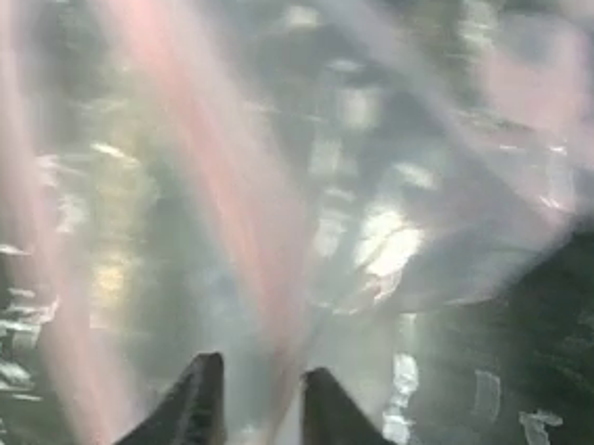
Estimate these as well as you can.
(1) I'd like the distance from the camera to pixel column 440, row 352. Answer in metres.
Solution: 0.406 m
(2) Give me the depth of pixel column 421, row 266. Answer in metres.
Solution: 0.397 m
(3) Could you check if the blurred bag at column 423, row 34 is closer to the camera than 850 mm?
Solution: yes
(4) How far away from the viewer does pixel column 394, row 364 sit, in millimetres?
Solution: 411 mm
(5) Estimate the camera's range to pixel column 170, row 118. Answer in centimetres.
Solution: 39.9 cm
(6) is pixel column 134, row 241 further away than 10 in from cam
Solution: yes
